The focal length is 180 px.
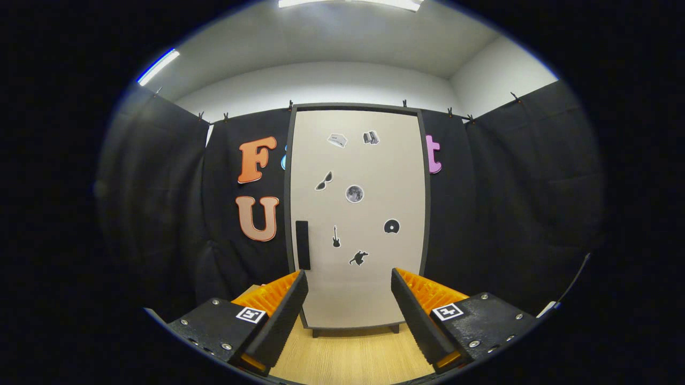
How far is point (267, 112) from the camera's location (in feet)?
3.061

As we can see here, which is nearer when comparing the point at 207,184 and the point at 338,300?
the point at 338,300

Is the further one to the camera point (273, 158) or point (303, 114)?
point (273, 158)

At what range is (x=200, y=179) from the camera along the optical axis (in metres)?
0.871

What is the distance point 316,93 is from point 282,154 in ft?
1.942

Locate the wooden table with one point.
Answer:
(348, 358)

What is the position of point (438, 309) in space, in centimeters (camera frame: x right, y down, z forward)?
(4.7, 6.6, 6.4)

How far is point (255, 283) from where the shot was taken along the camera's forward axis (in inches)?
35.02

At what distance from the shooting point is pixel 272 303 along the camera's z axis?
85 mm

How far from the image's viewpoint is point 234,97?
0.988 metres

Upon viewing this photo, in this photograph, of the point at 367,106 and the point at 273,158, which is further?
the point at 273,158

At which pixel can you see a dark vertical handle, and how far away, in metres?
(303, 245), 0.341 metres

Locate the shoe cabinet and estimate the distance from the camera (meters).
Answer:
[356,299], 0.348 meters

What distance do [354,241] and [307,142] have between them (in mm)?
258

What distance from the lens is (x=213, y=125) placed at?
0.921 m

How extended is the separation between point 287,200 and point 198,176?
1.030 meters

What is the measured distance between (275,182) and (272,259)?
1.683ft

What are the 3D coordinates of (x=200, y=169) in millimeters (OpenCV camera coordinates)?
(-1002, -233, 869)

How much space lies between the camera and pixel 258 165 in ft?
3.017

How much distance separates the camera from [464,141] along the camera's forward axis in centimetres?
87.0
